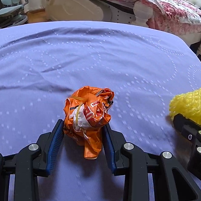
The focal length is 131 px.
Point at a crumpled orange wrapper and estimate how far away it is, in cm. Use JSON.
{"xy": [88, 113], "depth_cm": 9.1}
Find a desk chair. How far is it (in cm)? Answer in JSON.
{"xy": [14, 2], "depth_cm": 163.2}
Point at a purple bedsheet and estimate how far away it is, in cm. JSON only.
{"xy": [37, 66], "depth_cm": 19.6}
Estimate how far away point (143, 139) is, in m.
0.118
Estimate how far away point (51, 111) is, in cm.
14.4
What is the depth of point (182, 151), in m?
0.101
